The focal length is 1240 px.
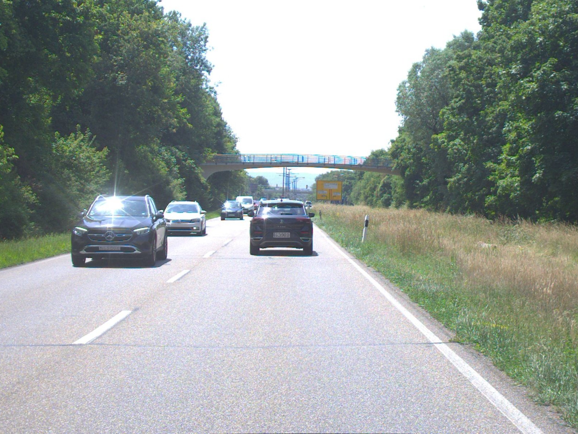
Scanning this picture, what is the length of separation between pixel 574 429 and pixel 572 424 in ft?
0.64

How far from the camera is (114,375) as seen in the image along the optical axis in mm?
10748

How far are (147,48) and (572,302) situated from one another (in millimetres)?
60629

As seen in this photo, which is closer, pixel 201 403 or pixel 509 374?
pixel 201 403

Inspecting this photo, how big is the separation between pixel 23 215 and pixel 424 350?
34.6 metres

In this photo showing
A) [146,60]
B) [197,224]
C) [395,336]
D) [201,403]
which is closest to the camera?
[201,403]

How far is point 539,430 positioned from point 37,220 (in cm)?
3953

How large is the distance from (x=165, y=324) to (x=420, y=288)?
653 centimetres

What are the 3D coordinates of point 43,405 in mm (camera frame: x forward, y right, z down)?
(9224, -1823, 1386)

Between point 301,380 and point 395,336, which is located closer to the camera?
point 301,380

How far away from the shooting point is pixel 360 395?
9682 mm

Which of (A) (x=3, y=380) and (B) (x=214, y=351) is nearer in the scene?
(A) (x=3, y=380)

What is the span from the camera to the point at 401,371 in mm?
10949

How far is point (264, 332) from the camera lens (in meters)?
14.3

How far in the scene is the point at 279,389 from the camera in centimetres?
1002

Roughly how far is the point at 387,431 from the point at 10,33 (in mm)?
41466

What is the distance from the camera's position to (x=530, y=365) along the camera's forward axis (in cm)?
1127

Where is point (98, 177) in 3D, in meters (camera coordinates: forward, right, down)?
(67.89, -10.45, -2.15)

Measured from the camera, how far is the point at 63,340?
13.5 m

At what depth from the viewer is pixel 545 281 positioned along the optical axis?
65.1 ft

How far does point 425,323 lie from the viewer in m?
15.4

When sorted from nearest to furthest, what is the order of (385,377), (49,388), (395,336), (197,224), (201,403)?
(201,403)
(49,388)
(385,377)
(395,336)
(197,224)

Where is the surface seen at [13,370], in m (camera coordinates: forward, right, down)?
(11.12, -2.46, 1.36)
